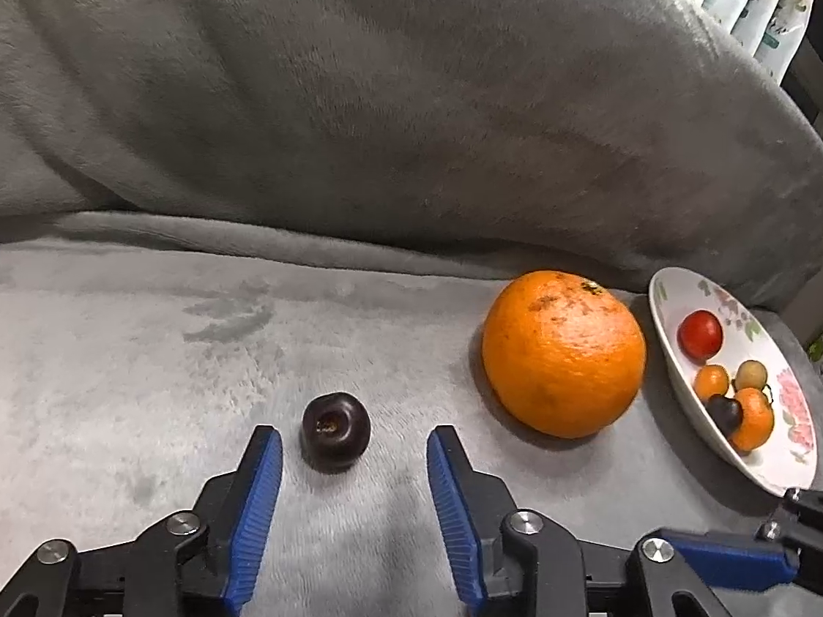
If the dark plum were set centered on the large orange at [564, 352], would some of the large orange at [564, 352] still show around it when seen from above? yes
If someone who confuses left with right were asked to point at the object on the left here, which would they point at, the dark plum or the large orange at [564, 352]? the large orange
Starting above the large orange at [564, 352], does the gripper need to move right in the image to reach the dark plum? no
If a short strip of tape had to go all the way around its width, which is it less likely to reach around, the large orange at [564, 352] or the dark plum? the large orange
